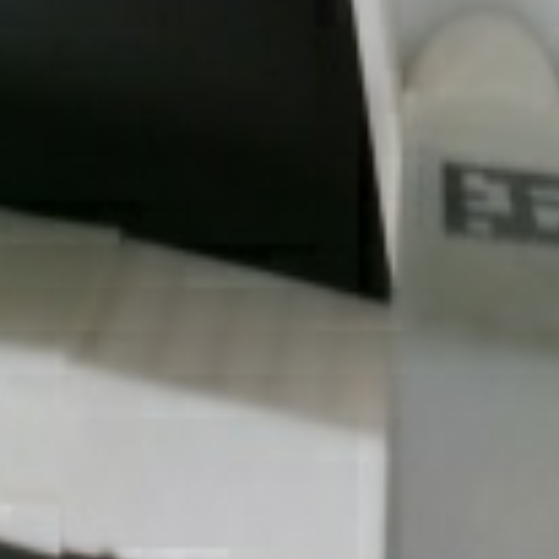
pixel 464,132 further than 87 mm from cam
yep
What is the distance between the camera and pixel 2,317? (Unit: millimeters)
~151 mm
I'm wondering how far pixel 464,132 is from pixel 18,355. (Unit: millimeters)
~76 mm
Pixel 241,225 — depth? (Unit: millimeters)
~168 mm
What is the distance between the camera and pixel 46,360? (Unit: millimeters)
~146 mm
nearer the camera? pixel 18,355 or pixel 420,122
pixel 420,122
